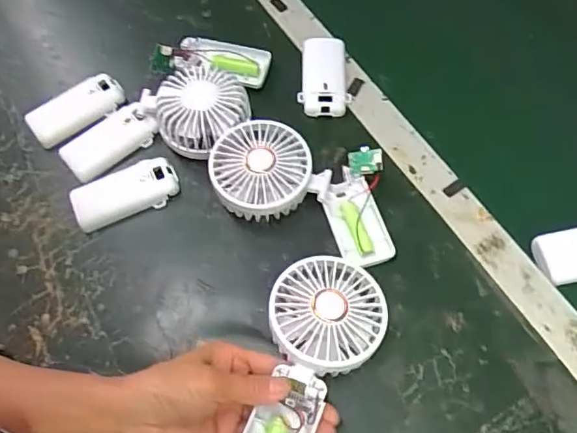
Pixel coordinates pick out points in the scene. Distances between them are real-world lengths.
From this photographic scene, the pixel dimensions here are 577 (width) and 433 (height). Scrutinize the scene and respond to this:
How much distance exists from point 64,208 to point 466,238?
0.366m

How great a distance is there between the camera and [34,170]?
1.664ft

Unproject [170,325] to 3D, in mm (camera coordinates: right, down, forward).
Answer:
(-99, 91, 439)

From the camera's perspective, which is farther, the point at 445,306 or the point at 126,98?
the point at 126,98

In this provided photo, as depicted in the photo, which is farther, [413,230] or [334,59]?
[334,59]

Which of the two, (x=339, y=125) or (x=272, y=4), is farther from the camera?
(x=272, y=4)

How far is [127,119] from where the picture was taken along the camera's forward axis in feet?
1.691

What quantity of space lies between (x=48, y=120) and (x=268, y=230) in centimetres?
25.3

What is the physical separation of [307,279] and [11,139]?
33.9cm

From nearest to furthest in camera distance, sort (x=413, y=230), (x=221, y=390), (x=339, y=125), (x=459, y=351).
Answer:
1. (x=221, y=390)
2. (x=459, y=351)
3. (x=413, y=230)
4. (x=339, y=125)

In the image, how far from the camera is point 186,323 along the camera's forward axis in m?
0.439

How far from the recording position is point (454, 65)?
1.102 m

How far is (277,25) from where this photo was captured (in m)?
0.584

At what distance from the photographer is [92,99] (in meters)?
0.525

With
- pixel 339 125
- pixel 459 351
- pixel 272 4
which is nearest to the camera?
pixel 459 351

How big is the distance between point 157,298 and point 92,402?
0.123 meters

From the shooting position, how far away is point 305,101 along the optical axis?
0.528 m

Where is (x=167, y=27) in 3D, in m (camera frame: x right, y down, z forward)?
(-0.136, -0.212, 0.588)

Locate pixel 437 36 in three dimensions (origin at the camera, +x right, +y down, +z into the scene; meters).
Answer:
(0.303, -0.364, 1.061)

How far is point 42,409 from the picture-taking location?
0.341 meters

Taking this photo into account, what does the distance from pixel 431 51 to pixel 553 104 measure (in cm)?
32.3

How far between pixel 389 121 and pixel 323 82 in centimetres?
7.8

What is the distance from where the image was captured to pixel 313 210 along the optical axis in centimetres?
47.0
